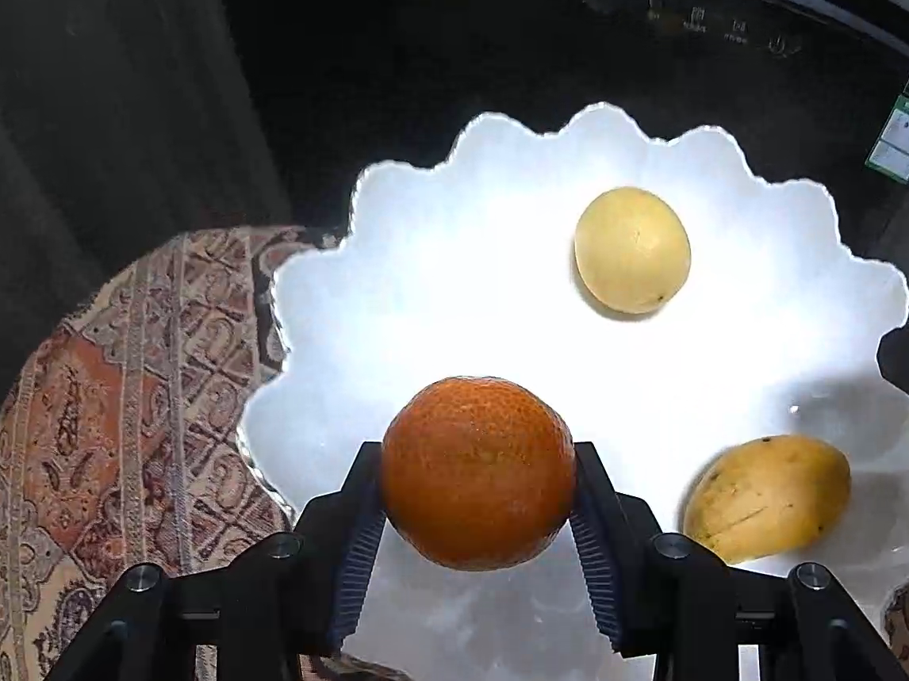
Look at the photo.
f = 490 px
**Question:** How far should the jaws open to grab the small yellow fruit seen at [630, 240]?
**Answer:** 2.2 inches.

**Question:** What's the camera's distance to the small yellow fruit seen at [630, 240]?
**Answer:** 7.9 inches.

**Question:** Say the depth of the white scalloped bowl seen at [453, 269].
**Answer:** 8.9 inches.

